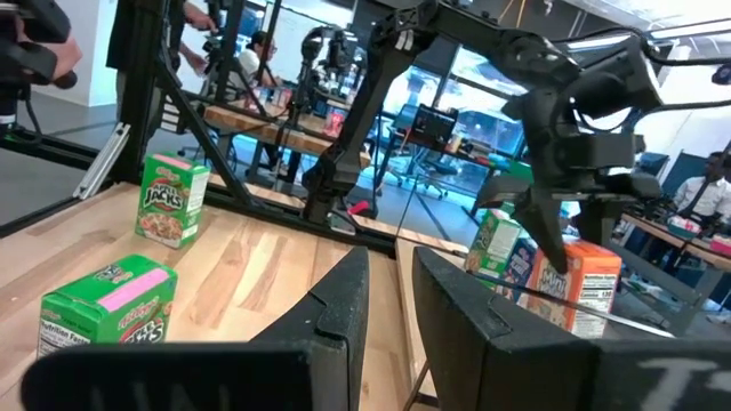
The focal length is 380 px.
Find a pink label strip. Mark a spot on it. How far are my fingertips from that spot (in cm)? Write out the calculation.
Where the fingertips would meet: at (400, 266), depth ≈ 10.9 cm
Pink label strip: at (115, 300), depth ≈ 23.7 cm
Ahead = object depth − fingertip depth = 23.7 − 10.9 = 12.8 cm
Right of the fingertips ≈ -16.9 cm
Down from the fingertips ≈ 4.4 cm
Straight-line distance = √(ahead² + right² + down²) = √(12.8² + (-16.9)² + 4.4²) = 21.7 cm
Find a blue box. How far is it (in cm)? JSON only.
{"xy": [516, 274], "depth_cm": 52.4}
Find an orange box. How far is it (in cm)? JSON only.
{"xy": [585, 287], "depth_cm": 36.6}
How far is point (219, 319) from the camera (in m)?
0.431
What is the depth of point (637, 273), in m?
2.987
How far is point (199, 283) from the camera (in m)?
0.479
